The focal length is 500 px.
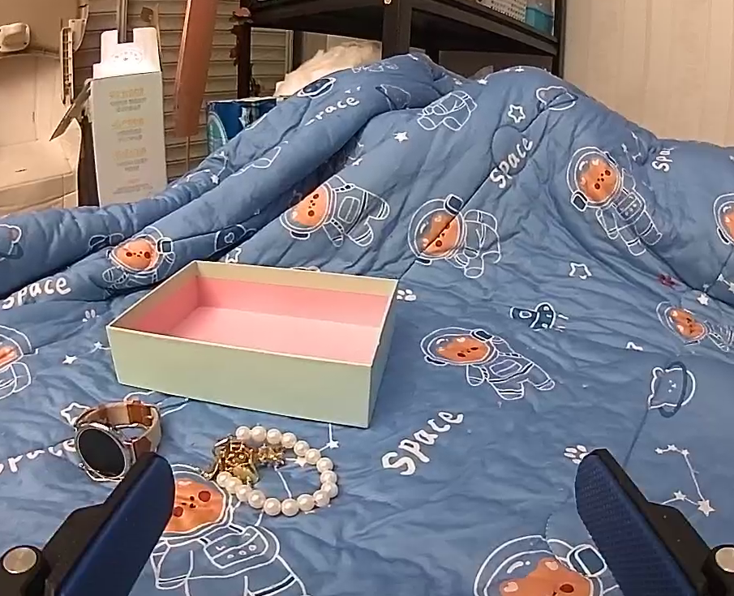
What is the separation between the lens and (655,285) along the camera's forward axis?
50.9 centimetres

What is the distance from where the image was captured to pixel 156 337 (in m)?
0.326

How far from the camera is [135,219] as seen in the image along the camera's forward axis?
51.3cm

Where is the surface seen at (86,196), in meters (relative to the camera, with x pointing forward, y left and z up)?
(1.284, 0.826, 0.302)

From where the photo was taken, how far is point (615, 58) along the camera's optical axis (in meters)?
1.208

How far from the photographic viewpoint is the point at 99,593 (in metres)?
0.065

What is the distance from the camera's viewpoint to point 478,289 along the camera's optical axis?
20.64 inches

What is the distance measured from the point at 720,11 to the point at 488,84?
3.359 feet

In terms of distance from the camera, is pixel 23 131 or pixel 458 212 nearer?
pixel 458 212

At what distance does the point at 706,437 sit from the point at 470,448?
188 millimetres

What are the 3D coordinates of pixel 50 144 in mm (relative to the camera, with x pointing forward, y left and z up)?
(1205, 929, 456)

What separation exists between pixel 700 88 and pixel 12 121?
196.3 centimetres

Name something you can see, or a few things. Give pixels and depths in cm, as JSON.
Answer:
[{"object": "gold charm", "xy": [242, 460], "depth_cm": 27.8}, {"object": "blue space-print quilt", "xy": [615, 354], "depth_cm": 41.6}, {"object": "rose-gold watch", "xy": [113, 439], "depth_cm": 25.6}]

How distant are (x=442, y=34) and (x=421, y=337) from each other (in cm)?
99.4

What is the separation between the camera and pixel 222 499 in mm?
253

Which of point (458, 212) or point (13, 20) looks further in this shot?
point (13, 20)

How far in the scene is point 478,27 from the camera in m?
0.981
